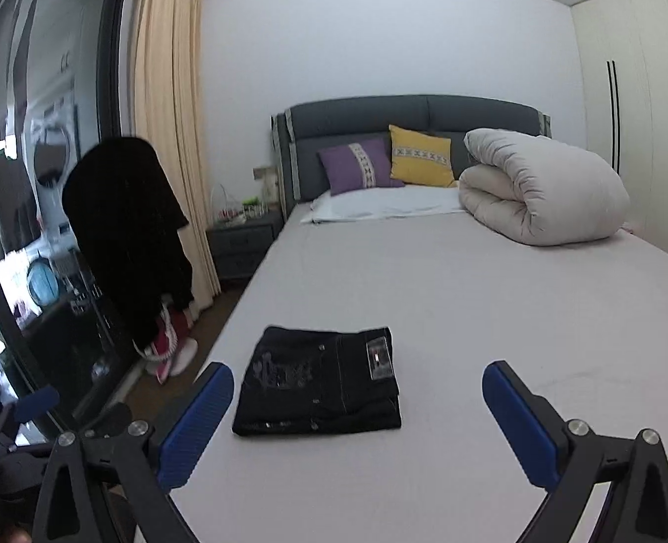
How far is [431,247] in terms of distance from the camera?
1.030 m

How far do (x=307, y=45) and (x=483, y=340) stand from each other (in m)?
2.110

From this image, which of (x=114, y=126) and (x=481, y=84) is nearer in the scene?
(x=114, y=126)

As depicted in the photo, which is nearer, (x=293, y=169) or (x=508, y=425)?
(x=508, y=425)

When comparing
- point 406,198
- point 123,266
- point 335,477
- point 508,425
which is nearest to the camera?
point 508,425

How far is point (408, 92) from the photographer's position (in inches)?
71.61

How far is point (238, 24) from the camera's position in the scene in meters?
1.606

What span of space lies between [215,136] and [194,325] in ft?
4.348

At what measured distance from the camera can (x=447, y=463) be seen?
1.055 feet

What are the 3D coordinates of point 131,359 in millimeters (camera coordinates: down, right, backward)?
(480, -1124, -1367)

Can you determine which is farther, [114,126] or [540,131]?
[540,131]

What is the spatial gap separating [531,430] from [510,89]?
2.547m

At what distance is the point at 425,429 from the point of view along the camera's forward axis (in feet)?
1.254

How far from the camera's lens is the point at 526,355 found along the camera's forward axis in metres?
0.476

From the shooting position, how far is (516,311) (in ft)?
2.005

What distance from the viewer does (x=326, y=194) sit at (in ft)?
5.673

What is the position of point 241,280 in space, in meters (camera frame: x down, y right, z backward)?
(0.061, -0.644, -2.056)

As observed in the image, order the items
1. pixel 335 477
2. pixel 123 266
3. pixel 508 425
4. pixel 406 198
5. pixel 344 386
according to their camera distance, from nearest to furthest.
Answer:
pixel 508 425 < pixel 335 477 < pixel 344 386 < pixel 123 266 < pixel 406 198

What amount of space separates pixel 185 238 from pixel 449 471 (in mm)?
1772

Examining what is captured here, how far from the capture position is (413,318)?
2.138 ft

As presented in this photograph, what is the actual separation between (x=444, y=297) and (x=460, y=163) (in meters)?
1.508

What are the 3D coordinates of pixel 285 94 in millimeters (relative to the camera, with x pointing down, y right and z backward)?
(-1220, -352, -1849)

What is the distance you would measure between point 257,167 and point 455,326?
189.0cm
